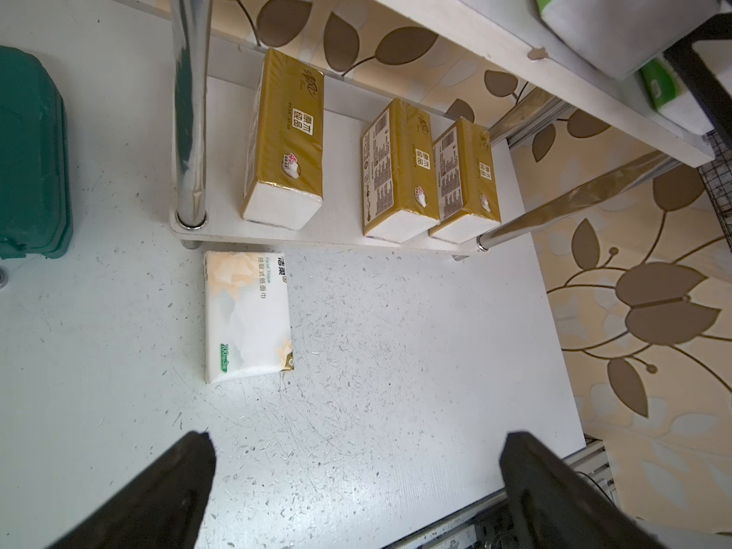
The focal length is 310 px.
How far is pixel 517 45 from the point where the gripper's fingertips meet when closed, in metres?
0.195

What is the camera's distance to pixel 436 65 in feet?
2.029

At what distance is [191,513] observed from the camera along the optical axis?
83 millimetres

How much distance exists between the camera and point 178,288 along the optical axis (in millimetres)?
356

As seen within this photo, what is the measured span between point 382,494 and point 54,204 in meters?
0.479

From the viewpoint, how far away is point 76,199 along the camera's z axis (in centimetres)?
32.9

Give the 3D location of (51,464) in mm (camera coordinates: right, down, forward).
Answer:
(-285, 161, 271)

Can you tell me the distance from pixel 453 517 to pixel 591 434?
1.494 feet

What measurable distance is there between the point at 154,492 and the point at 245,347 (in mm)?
269

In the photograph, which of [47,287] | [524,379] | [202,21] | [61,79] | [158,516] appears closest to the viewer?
[158,516]

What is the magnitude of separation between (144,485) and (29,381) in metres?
0.337

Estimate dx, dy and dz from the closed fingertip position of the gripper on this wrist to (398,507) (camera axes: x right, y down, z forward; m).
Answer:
(0.045, 0.246, 0.323)

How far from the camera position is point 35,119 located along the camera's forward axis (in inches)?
11.08

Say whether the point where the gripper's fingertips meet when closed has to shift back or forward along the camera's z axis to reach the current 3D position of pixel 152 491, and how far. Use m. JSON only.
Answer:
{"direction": "back", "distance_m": 0.027}

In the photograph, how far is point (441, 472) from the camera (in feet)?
1.523

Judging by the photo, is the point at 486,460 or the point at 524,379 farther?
the point at 524,379

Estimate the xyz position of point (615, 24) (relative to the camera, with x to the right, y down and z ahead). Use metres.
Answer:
(0.151, -0.142, 0.188)

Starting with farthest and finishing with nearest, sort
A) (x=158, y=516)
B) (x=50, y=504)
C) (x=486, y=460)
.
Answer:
(x=486, y=460) → (x=50, y=504) → (x=158, y=516)

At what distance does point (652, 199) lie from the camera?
0.618 m

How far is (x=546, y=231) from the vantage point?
798 mm

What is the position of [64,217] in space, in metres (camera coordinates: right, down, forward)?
(-0.294, -0.052, 0.291)

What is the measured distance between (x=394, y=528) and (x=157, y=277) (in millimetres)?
423

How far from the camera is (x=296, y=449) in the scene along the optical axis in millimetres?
375

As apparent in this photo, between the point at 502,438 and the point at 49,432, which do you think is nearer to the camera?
the point at 49,432

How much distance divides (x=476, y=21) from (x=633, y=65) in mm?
141

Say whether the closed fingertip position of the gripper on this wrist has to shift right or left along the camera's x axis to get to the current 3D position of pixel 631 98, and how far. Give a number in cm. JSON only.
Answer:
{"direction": "right", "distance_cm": 19.9}
